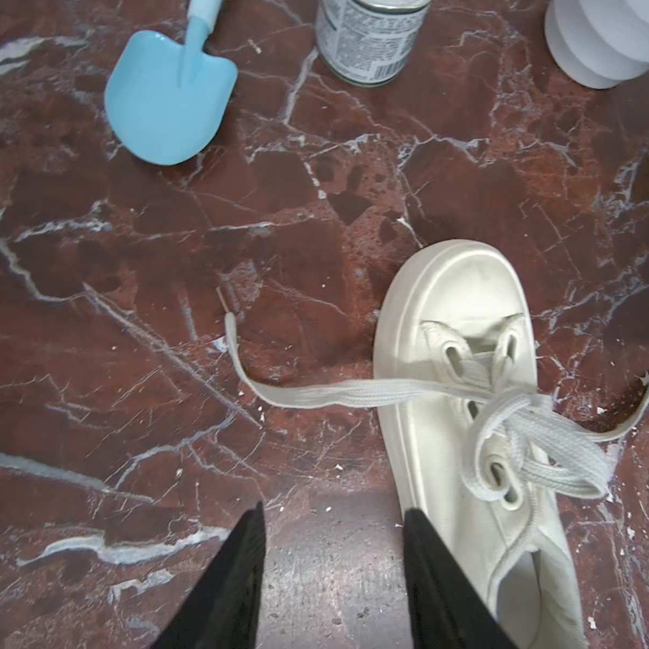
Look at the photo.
Which side edge of the image does the shoe fail to be nearer to than the blue trowel, right or left?
left
If this photo were mirrored left-to-right, would the shoe appear on the right or left of the blue trowel?
left
